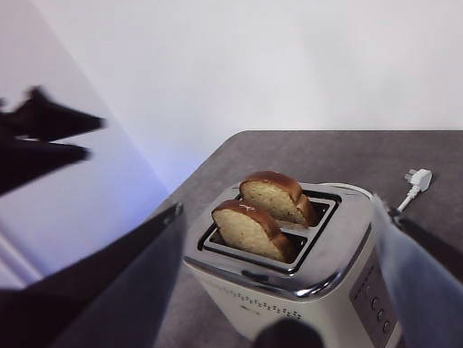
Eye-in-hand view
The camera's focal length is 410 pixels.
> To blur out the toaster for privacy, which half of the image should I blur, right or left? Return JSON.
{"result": "right"}
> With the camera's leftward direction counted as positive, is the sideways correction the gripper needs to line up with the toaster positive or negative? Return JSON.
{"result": "negative"}
